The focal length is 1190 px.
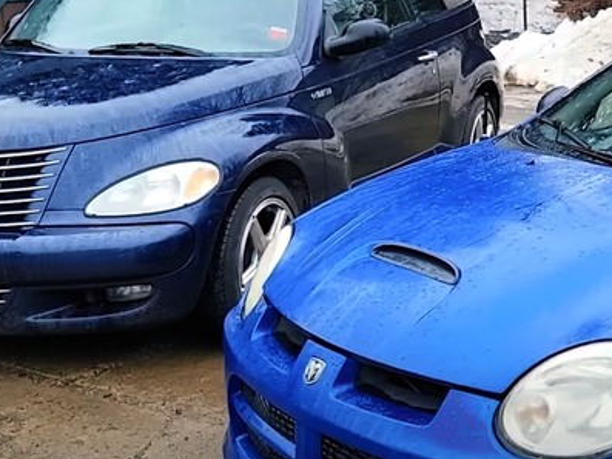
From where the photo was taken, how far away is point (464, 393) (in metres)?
2.48

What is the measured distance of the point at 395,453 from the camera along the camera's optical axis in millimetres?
2509

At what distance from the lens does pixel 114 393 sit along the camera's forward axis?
14.5 feet

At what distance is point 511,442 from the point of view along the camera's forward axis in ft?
7.84

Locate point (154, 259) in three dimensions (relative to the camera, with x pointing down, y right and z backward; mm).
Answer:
(108, -541, -4309)

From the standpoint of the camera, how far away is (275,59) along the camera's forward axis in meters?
5.19

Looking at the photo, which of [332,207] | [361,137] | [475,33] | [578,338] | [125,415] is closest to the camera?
[578,338]

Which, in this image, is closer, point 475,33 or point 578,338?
point 578,338

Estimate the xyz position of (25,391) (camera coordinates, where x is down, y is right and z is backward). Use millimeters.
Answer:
(603, -1037, -4479)

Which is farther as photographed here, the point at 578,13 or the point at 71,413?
the point at 578,13

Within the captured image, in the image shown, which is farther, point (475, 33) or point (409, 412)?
point (475, 33)

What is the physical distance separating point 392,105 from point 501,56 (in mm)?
7653

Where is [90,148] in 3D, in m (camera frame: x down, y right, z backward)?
(-0.30, -0.80, -4.46)

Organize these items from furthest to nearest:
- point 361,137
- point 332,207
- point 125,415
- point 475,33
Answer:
point 475,33, point 361,137, point 125,415, point 332,207

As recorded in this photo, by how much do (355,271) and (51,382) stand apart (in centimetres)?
197

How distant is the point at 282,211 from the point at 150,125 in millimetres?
683

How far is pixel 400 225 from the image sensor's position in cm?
317

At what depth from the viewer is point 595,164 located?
344 centimetres

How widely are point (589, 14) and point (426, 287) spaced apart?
1330 centimetres

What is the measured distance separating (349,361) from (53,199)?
2.00 meters

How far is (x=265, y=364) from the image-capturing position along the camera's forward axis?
2937 mm

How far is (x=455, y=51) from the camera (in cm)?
654

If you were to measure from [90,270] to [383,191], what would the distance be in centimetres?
125
